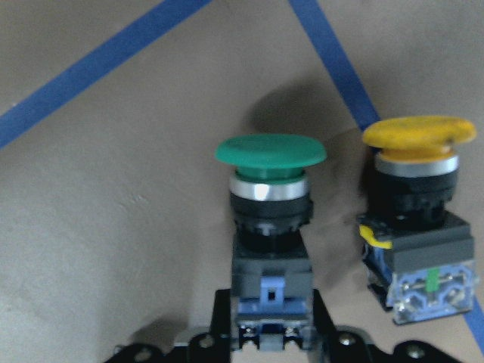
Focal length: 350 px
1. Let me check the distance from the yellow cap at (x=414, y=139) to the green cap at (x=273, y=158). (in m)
I get 0.05m.
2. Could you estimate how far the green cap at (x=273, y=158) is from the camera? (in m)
I'd say 0.12m.
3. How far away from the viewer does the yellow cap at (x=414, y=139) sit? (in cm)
About 12cm.
